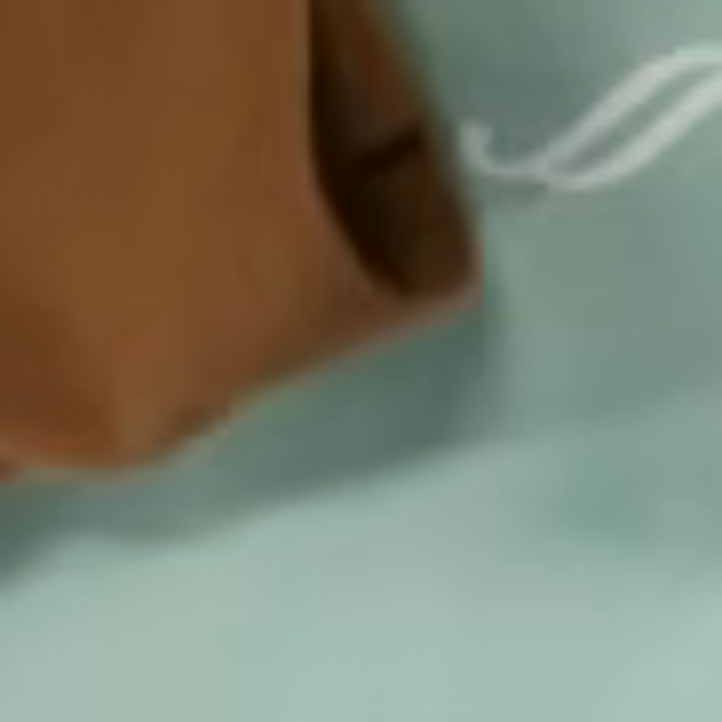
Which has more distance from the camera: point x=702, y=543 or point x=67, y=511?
Looks like point x=67, y=511.
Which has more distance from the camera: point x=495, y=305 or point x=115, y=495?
Looks like point x=115, y=495.
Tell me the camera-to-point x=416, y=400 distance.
Close to 20.8 centimetres.
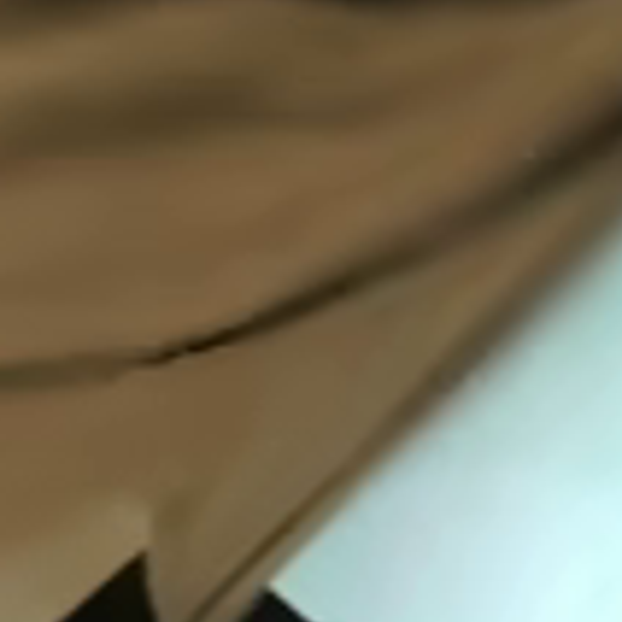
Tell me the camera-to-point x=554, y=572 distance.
Close to 27.1 centimetres.
